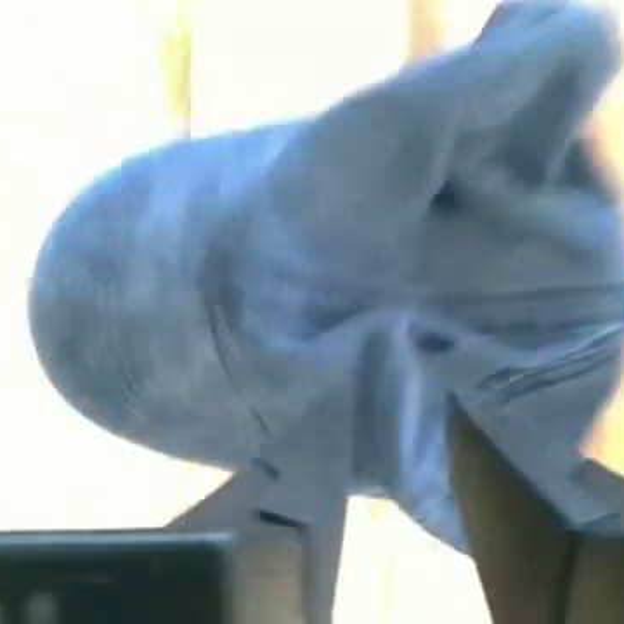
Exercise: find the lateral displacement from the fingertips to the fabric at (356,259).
Close to 10 millimeters to the left.

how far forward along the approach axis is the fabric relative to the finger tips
56 millimeters forward.

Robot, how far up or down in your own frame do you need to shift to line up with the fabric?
Estimate: 15 millimeters up.

